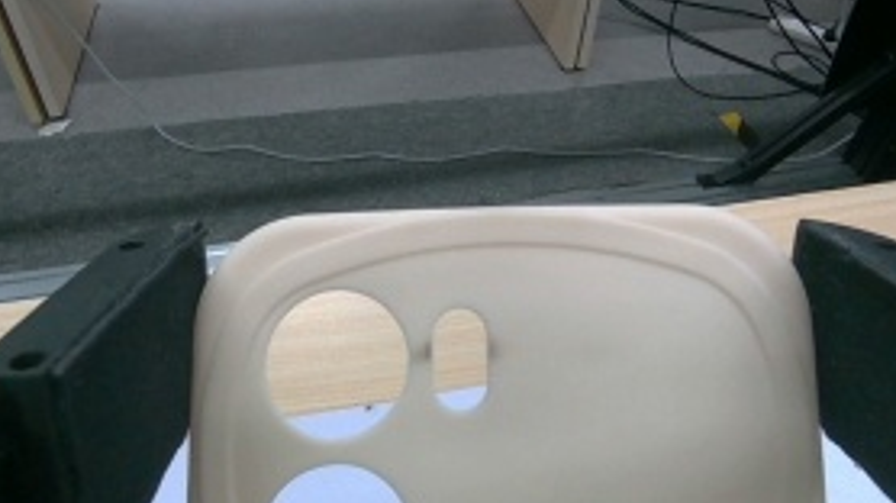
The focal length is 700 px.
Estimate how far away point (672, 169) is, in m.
1.45
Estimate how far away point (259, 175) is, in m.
1.40
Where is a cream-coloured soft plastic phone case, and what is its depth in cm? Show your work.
Location: (626, 472)
Opposite edges: (194, 399), (813, 399)
Size in the image = 813 - 194 = 619 px
Actual size: about 7.8 cm
Depth = focal length * actual size / size in the image = 700 * 7.8 / 619 = 8.8 cm
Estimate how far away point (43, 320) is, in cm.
7.1
